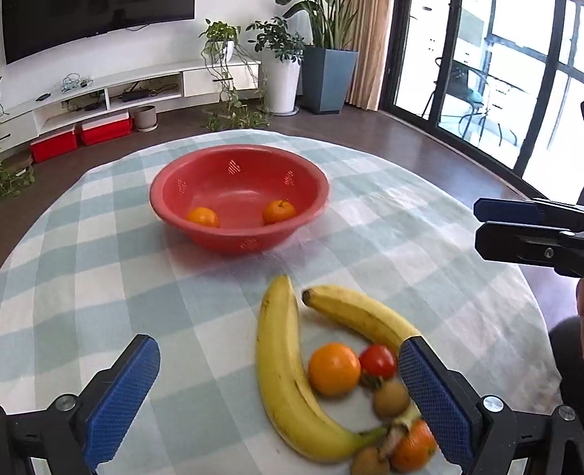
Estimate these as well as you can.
I need to know: is point (350,114) nearer the camera than point (127,420) is? Answer yes or no. Answer: No
Estimate the distance from the camera to point (323,137). In m, please. Answer: 1.92 m
Please report how much more distance separates the camera from point (366,134) than from point (215,334). In m, please. Answer: 1.83 m
Distance between point (399,96) and point (215,334) please
In m, please. Answer: 2.97 m
